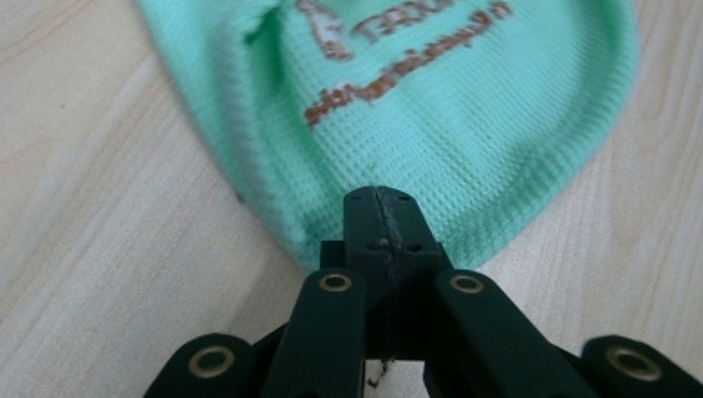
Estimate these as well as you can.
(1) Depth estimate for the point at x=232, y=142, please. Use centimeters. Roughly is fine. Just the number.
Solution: 10
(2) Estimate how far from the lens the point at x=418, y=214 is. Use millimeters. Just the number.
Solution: 88
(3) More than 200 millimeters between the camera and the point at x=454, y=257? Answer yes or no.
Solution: No.
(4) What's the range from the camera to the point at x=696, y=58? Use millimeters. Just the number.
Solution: 155
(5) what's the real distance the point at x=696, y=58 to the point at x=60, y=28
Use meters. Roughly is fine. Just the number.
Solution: 0.23
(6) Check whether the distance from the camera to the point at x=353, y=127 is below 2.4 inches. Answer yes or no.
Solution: No.
